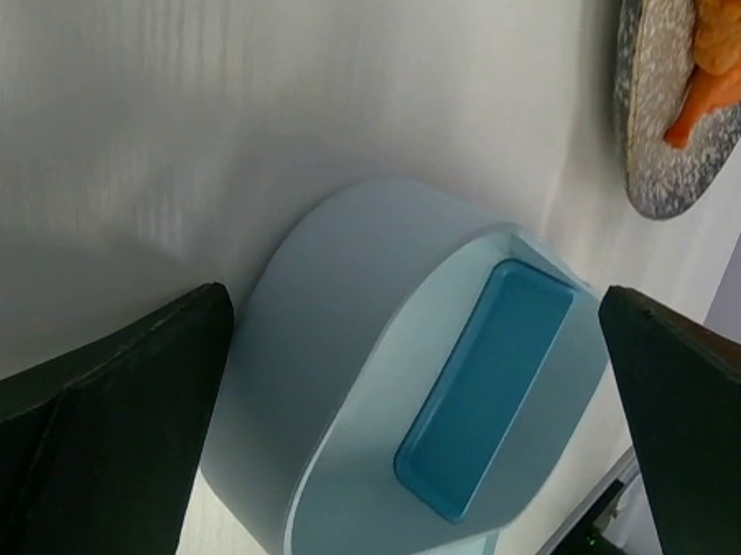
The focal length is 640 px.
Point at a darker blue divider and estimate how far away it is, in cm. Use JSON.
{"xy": [488, 386], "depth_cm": 24.0}
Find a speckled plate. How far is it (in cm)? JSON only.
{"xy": [672, 65], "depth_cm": 29.9}
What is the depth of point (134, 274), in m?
0.128
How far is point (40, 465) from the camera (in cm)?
7.5
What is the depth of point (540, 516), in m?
0.483
